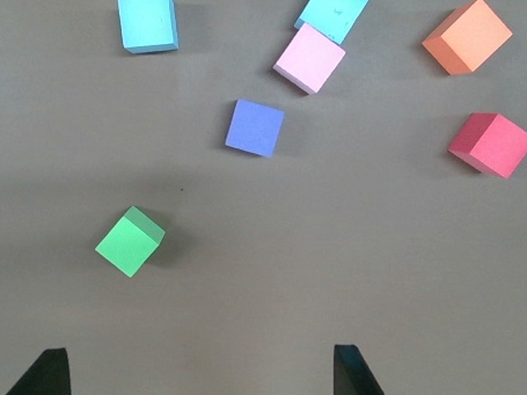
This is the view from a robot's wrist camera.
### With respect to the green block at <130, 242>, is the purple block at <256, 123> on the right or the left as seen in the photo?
right

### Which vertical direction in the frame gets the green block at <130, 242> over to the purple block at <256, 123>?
up

